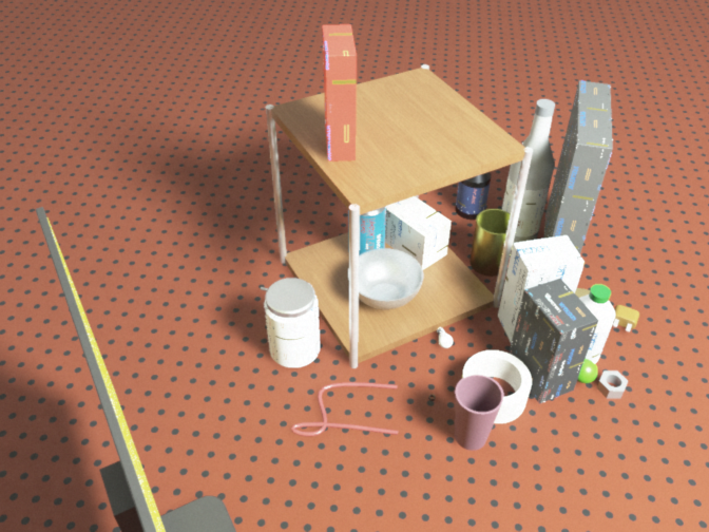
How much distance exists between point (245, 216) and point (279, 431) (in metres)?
0.512

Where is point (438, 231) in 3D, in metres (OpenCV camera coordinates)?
(0.150, -0.061, 1.239)

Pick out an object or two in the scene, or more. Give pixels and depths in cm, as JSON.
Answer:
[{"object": "bowl", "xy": [388, 278], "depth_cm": 124.9}, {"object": "box", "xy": [417, 230], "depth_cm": 122.9}, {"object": "cup", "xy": [476, 399], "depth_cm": 101.7}]

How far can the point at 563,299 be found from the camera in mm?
1013

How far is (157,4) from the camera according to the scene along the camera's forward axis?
213.6cm

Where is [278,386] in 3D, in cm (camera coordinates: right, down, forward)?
(-12.0, 19.1, 110.4)

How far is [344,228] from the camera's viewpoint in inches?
54.45

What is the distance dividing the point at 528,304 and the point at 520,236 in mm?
305

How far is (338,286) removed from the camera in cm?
124.4

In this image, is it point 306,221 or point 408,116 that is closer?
point 408,116

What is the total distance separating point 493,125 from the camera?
105.5 cm

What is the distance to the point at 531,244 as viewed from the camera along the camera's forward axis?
109.4cm

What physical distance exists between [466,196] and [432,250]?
6.84 inches

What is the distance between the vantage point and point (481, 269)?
4.208ft

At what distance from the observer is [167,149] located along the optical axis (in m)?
1.578

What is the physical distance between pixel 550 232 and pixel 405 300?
308 millimetres

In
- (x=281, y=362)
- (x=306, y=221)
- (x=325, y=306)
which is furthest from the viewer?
(x=306, y=221)

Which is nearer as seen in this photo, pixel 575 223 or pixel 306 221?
pixel 575 223
